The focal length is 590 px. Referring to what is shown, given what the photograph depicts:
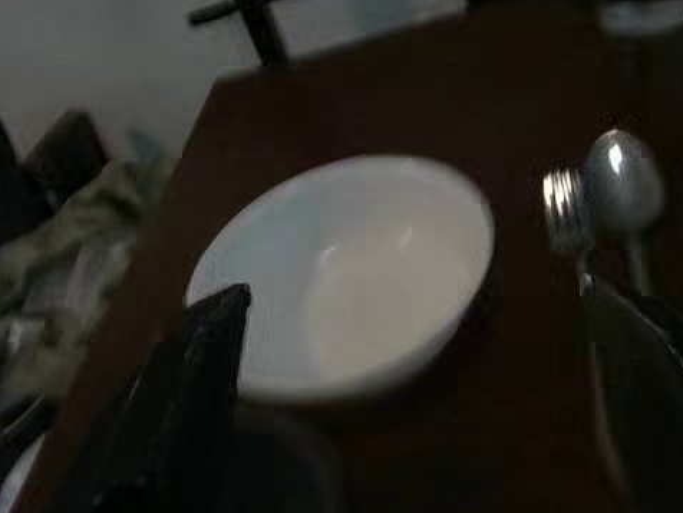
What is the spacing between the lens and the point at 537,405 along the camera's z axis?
10.33 inches

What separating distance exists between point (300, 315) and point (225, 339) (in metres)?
0.250

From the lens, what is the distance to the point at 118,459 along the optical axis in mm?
67

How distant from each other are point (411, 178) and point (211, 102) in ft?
1.226

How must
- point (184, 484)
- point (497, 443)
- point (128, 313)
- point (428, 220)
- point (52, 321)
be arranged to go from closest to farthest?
point (184, 484), point (497, 443), point (428, 220), point (128, 313), point (52, 321)

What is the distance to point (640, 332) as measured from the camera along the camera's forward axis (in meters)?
0.086

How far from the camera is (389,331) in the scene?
312 millimetres

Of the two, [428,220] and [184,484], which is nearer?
[184,484]

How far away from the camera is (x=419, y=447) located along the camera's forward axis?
0.269 meters

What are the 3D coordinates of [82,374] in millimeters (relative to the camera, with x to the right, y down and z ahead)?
(-162, 73, 381)

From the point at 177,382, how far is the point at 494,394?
22.3 centimetres

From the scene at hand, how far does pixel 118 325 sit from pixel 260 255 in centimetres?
12.4

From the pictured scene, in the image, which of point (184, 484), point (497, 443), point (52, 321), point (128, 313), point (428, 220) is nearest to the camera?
point (184, 484)

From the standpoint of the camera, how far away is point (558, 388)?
0.265m

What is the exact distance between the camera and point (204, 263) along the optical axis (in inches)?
13.03

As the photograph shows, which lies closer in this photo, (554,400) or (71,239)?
(554,400)

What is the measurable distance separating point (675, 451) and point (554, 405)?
0.640ft

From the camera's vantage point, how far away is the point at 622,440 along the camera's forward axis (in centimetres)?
9.1

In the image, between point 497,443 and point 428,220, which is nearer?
point 497,443

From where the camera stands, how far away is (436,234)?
0.317m

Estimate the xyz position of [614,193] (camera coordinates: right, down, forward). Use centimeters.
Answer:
(15.1, -3.5, 31.6)

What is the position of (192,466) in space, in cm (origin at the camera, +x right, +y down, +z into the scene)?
(-1.9, 2.6, 7.6)

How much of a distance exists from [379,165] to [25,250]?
3.137 feet
